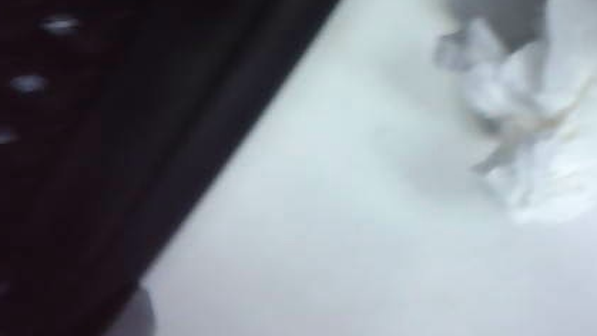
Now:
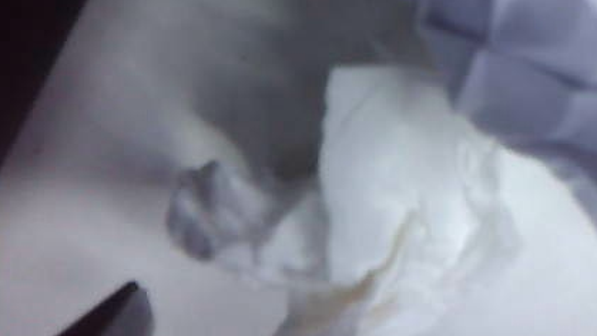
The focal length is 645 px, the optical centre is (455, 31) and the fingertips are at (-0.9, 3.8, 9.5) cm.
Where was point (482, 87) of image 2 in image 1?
out of view
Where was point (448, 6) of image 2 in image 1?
out of view
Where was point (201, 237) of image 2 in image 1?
[461, 60]
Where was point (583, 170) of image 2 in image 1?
out of view
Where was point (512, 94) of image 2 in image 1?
out of view
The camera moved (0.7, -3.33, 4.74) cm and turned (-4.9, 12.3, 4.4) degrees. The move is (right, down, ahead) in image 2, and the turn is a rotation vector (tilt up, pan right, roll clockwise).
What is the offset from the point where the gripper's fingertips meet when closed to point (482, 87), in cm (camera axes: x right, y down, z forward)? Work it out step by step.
Match in image 1: out of view, so can't triangulate
Estimated depth: about 7.7 cm
Right of the camera = (x - centre x) * depth / focal length = (482 - 455) * 7.7 / 645 = 0.3 cm
Down from the camera = (y - centre y) * depth / focal length = (87 - 31) * 7.7 / 645 = 0.7 cm
From the fingertips = (right, down, depth) - fingertips = (0.3, 0.7, 7.7) - (-0.9, 3.8, 9.5) = (1.2, -3.1, -1.8) cm
Would the fingertips close on that exact spot? no
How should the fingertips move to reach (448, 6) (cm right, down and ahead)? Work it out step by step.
Match in image 1: out of view, so can't triangulate
Estimated depth: about 7.7 cm
Right of the camera = (x - centre x) * depth / focal length = (448 - 455) * 7.7 / 645 = -0.1 cm
Down from the camera = (y - centre y) * depth / focal length = (6 - 31) * 7.7 / 645 = -0.3 cm
From the fingertips = (right, down, depth) - fingertips = (-0.1, -0.3, 7.7) - (-0.9, 3.8, 9.5) = (0.8, -4.1, -1.8) cm
Would the fingertips close on that exact spot? no
